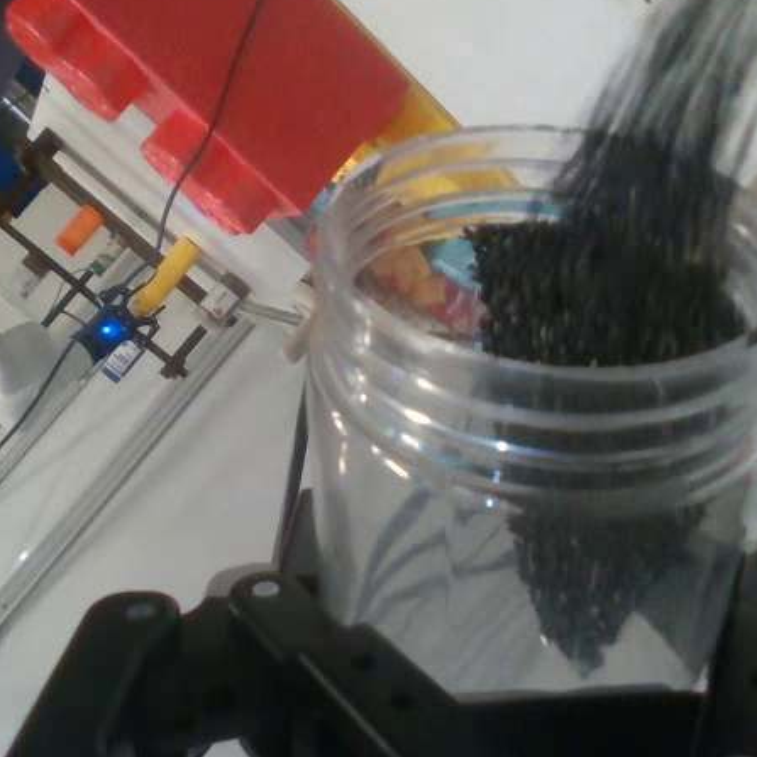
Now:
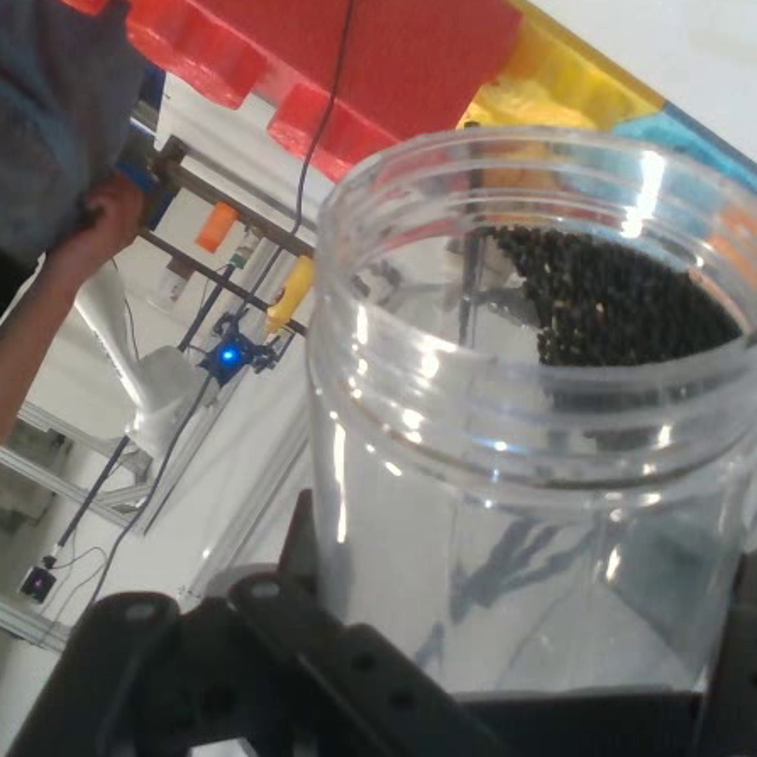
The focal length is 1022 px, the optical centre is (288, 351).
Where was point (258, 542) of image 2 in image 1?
[80, 551]
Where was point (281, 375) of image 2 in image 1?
[131, 386]
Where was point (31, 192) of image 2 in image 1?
out of view
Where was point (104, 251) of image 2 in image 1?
out of view
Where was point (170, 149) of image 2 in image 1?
[43, 142]
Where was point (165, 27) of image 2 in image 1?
[46, 25]
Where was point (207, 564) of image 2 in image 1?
[22, 569]
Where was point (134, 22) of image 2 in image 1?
[15, 14]
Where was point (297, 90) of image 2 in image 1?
[175, 115]
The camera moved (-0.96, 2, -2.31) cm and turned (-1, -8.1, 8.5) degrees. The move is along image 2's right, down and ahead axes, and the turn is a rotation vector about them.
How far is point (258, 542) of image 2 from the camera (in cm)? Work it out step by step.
In image 1: (80, 551)
Lens distortion: small
With the camera's turn undone = (80, 551) rotated by (1, 8.1, -8.5) degrees = (257, 547)
Disparity in y = 547 - 542 = 5 px, too small to triangulate
Depth by eye ≈ 252.9 cm
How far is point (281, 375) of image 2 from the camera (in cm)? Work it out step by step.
In image 1: (131, 386)
Lens distortion: small
With the camera's turn undone = (131, 386) rotated by (1, 8.1, -8.5) degrees = (282, 380)
Disparity in y = 380 - 375 = 5 px, too small to triangulate
Depth by eye ≈ 302.0 cm
